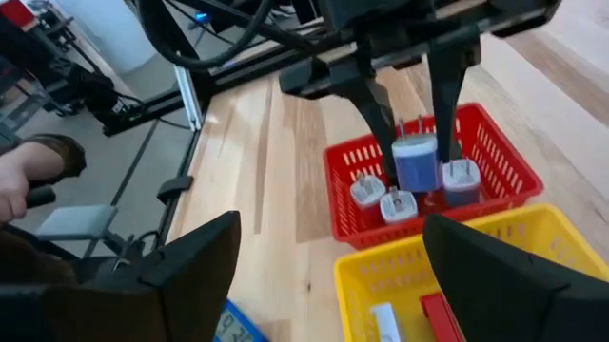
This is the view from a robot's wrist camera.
Input: Shift needed to aim at the yellow basket at (383, 275), excluding any forward motion?
Output: 5.0 centimeters right / 10.2 centimeters down
Input: What's the along-axis gap between the gripper tips and the yellow basket at (383, 275)?
Output: 10.1 centimeters
Input: Exercise: find the lateral displacement from the fingertips to the blue clock at (235, 321).
Output: 7.4 centimeters left
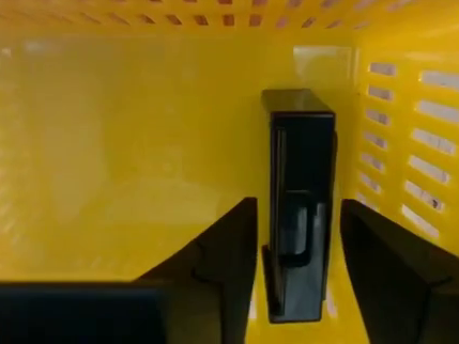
Input: Shift needed to aim at the yellow basket at (104, 60), excluding any forward motion?
Output: 6.1 centimeters left / 4.5 centimeters up
Input: What's the along-axis gap between the gripper tips and the yellow basket at (104, 60)?
Output: 1.5 centimeters
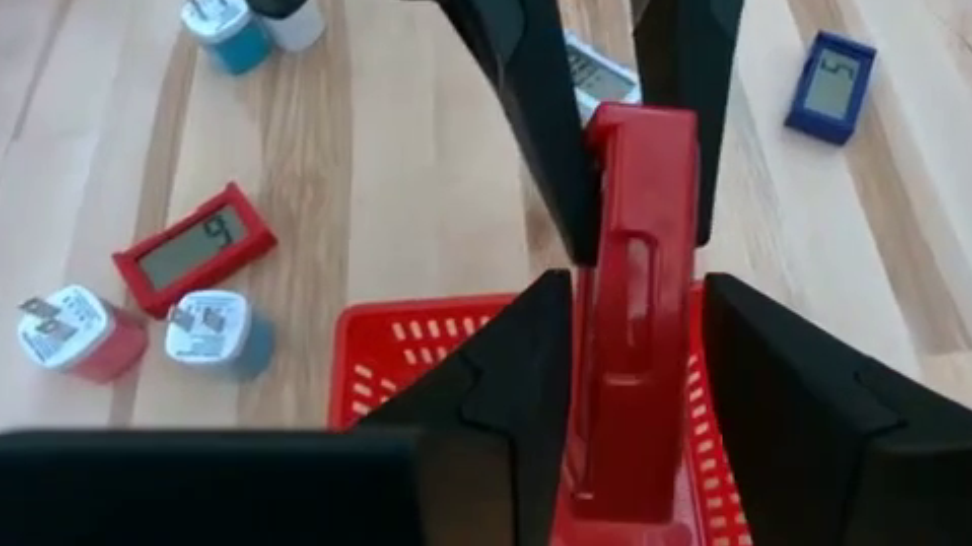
Input: What's the along-axis gap between the gripper tips and the blue clock at (841, 61)?
Output: 28.2 centimeters
